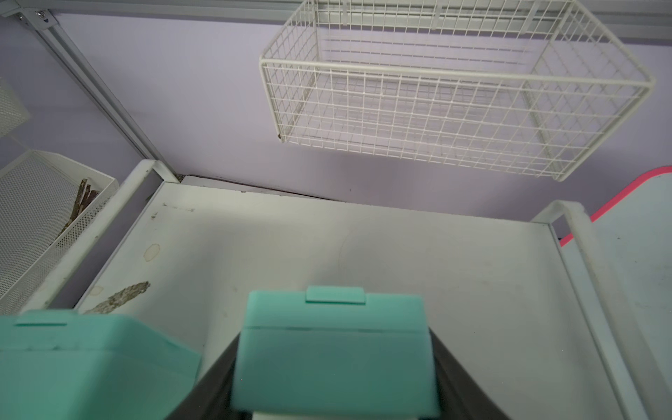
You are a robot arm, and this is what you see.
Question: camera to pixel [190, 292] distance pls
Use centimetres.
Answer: ~14.5 cm

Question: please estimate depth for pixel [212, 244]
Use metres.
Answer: ~0.162 m

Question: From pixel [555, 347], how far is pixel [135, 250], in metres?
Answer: ~0.257 m

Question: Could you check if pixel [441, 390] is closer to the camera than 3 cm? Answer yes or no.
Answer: no

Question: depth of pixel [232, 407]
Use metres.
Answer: ~0.062 m

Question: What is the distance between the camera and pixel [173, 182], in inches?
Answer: ~7.7 in

